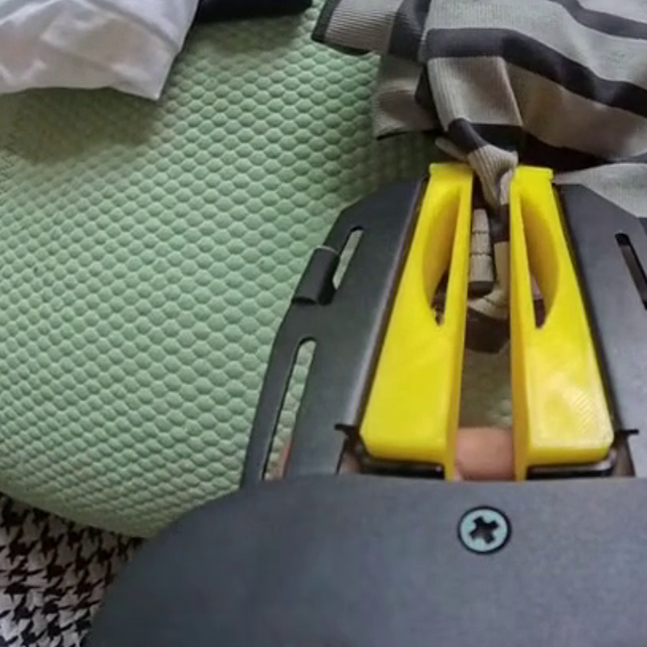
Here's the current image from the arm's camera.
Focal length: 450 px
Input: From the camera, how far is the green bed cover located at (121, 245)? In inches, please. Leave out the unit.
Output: 9.6
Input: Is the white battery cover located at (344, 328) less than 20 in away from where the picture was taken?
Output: not in frame
